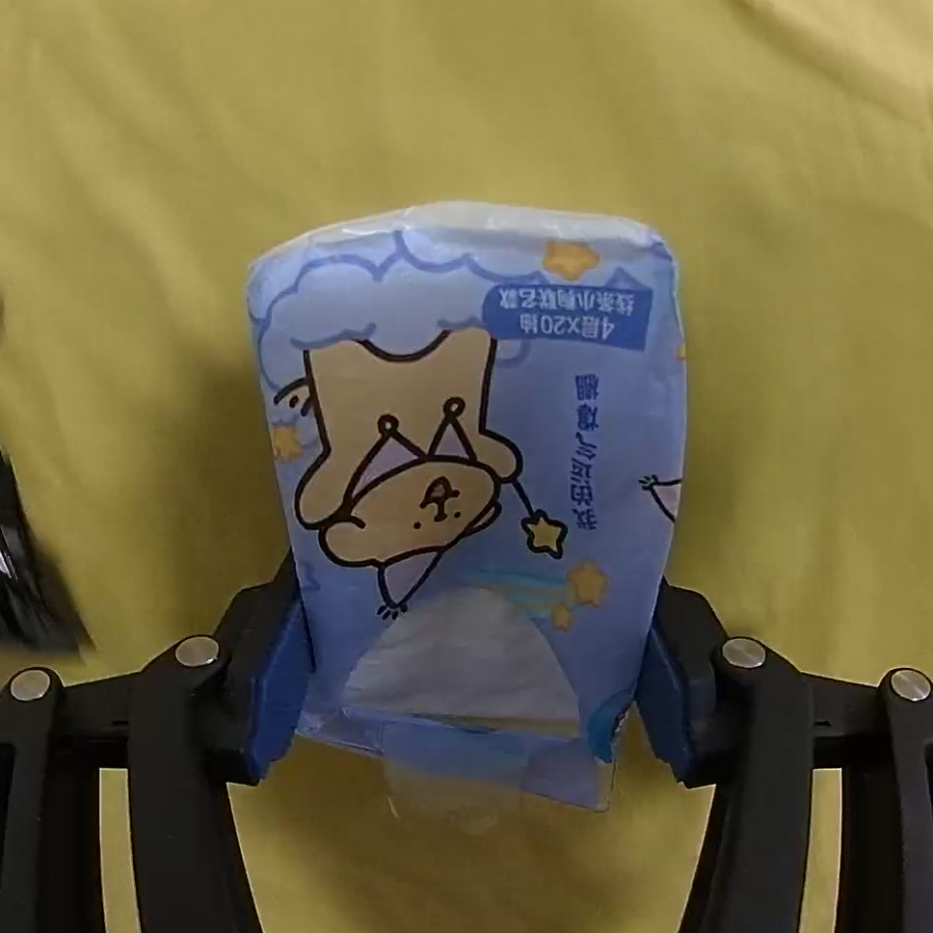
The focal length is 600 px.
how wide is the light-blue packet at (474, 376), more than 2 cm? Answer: Yes.
